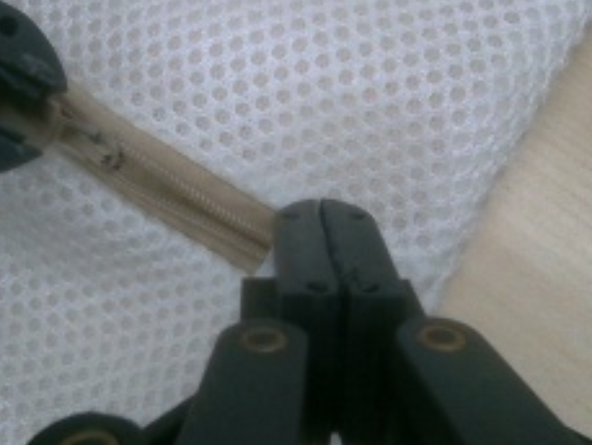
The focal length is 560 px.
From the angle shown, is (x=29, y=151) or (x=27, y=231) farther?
(x=27, y=231)

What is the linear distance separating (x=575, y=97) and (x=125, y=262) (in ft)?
0.324

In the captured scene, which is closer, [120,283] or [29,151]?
[29,151]

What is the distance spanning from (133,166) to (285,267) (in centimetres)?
5.5

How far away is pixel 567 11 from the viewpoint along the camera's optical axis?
0.114 meters

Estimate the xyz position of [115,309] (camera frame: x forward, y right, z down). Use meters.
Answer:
(0.117, -0.038, 0.018)

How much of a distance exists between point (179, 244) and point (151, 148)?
0.070 ft

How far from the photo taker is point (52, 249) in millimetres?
119

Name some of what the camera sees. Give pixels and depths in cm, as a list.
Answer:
- zipper [166, 179]: 11.7 cm

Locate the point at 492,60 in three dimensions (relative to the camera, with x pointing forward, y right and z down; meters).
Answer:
(0.114, 0.039, -0.032)

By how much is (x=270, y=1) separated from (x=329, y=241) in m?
0.065

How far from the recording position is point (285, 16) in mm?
120

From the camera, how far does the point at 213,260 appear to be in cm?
10.4

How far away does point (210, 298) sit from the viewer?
102 mm

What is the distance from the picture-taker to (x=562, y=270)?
0.114m

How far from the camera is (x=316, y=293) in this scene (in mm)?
71

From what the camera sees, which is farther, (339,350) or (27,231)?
(27,231)

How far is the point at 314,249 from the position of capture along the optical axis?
0.081 m
